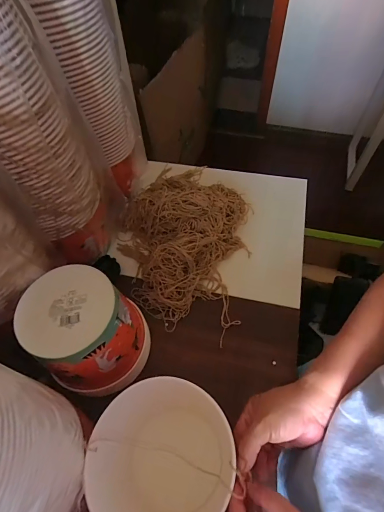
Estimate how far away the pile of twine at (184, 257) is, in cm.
61.3
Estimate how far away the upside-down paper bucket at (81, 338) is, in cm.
45.4
